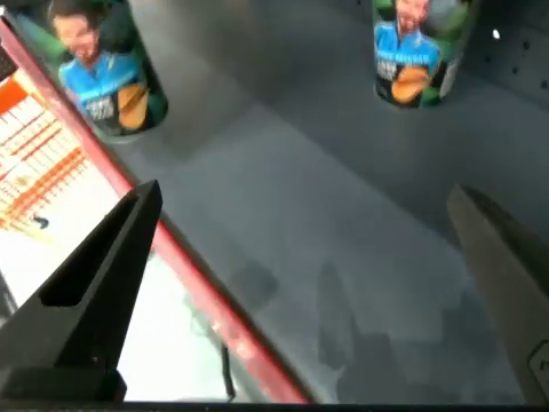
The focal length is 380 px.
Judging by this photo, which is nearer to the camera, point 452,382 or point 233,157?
point 452,382

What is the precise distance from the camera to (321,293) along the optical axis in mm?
277

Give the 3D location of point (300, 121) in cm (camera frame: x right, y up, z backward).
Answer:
(2.5, 8.3, -36.9)

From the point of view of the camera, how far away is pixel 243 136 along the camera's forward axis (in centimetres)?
37.2

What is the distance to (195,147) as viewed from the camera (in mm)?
376

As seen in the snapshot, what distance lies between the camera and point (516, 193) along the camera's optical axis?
0.285 metres

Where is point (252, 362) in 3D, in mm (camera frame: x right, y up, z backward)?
(-16, -110, -264)

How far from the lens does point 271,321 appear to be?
27.5cm

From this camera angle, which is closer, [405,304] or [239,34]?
[405,304]

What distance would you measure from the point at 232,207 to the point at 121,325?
241 millimetres

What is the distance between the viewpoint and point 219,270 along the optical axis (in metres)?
0.301

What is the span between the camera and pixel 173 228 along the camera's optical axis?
0.329 m

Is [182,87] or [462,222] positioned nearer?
[462,222]

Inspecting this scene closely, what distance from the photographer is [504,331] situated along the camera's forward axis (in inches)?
3.63

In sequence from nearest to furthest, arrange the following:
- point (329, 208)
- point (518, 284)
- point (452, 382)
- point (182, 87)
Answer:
point (518, 284) → point (452, 382) → point (329, 208) → point (182, 87)

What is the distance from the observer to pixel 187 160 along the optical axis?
0.368m

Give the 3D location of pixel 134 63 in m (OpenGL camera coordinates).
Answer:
(-0.108, 0.110, -0.289)

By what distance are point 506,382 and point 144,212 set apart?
0.238 meters

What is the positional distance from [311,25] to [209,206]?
0.866 ft

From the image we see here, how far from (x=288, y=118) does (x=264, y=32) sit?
0.503 feet

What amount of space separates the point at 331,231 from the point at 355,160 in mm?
73

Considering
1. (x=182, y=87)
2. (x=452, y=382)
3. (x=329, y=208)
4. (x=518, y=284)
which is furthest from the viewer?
(x=182, y=87)

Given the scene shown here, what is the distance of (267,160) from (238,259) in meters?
0.100
